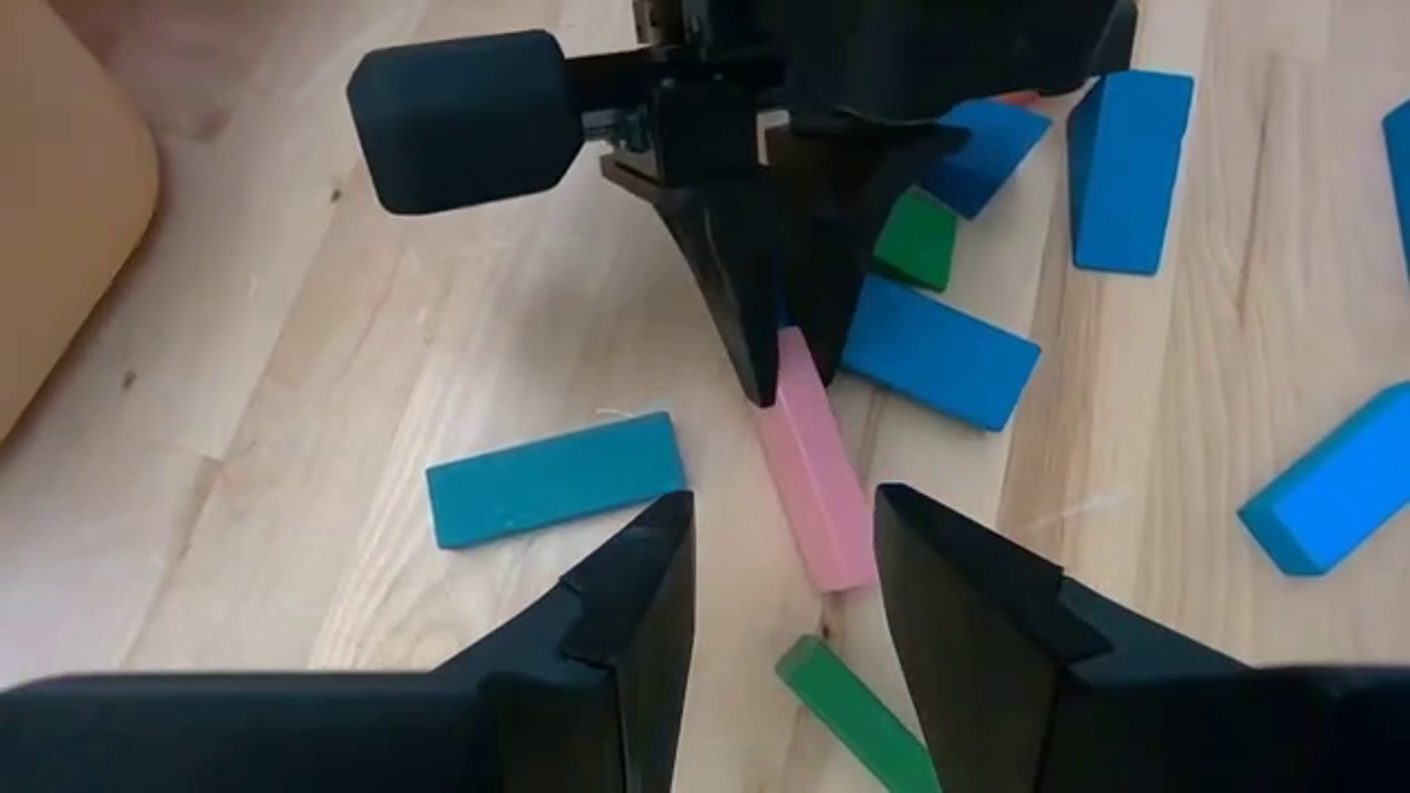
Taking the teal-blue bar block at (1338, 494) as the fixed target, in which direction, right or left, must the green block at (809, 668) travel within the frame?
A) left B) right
B)
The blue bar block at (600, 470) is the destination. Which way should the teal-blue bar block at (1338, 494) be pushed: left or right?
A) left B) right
A)
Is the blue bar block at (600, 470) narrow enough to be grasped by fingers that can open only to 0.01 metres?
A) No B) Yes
A)
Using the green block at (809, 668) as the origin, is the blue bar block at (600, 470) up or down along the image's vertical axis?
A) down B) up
B)
